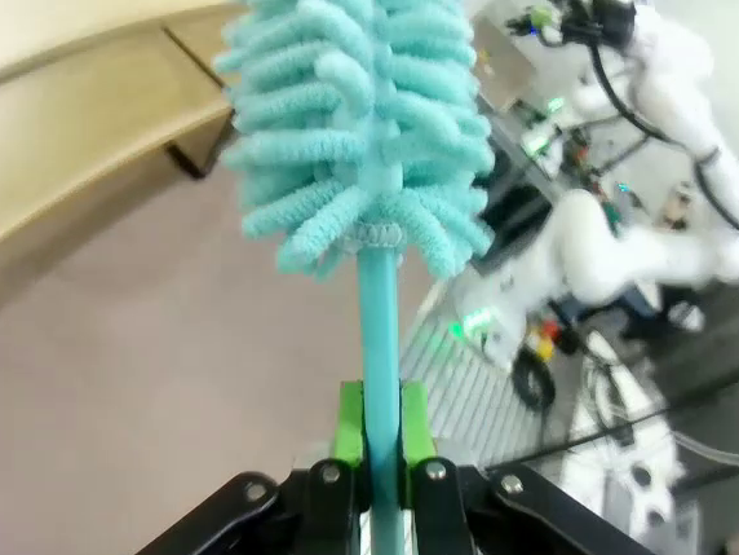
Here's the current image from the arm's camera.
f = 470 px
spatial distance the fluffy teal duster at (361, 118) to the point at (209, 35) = 0.622 m
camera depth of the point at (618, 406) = 1.161 m
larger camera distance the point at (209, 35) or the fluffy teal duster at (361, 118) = the point at (209, 35)
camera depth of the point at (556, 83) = 2.694 m
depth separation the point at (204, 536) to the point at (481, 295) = 0.973 m
